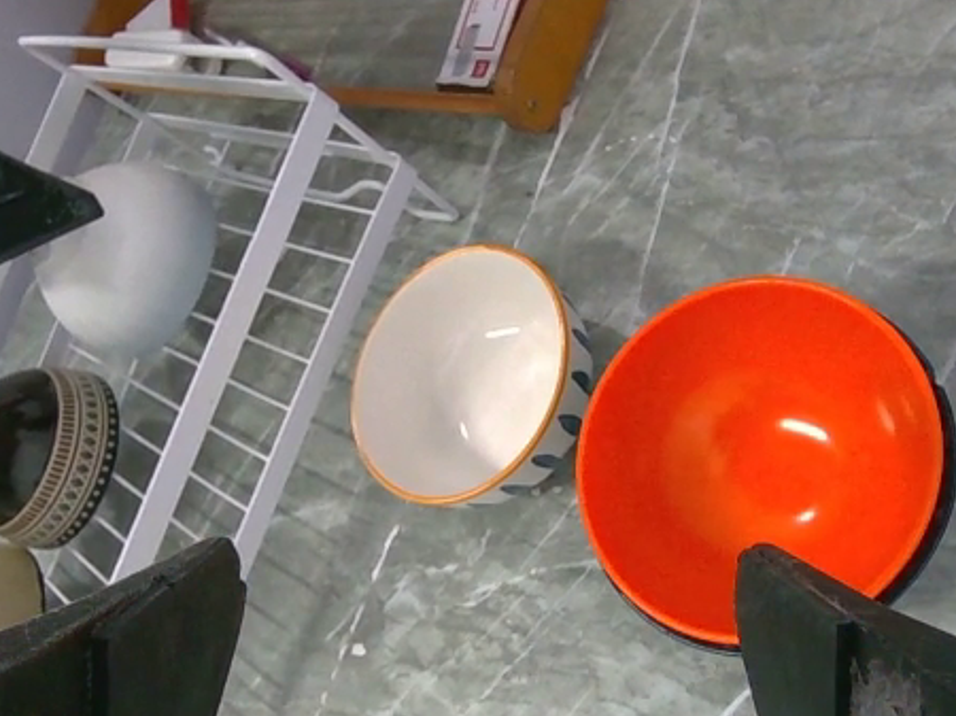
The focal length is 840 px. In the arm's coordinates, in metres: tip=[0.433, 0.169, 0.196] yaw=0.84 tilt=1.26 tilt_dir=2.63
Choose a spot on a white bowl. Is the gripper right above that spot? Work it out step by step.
White bowl: pixel (124, 279)
Where the gripper would land: (800, 637)
Error right in the picture ≈ -0.287 m
Error up in the picture ≈ 0.181 m
Picture right, in the arm's axes = (cos(yaw), sin(yaw)) = (cos(0.84), sin(0.84)) = (0.667, 0.745)
Picture up, in the arm's axes = (-sin(yaw), cos(yaw)) = (-0.745, 0.667)
Move = error right * picture right + error up * picture up = -0.287 * (0.667, 0.745) + 0.181 * (-0.745, 0.667) = (-0.326, -0.093) m
Goal = tip + move = (0.433, 0.169) + (-0.326, -0.093) = (0.107, 0.076) m
Length of the move = sqrt((-0.326)^2 + (-0.093)^2) = 0.339 m
Lined up (within 0.02 m)? 0.339 >= 0.02, so no
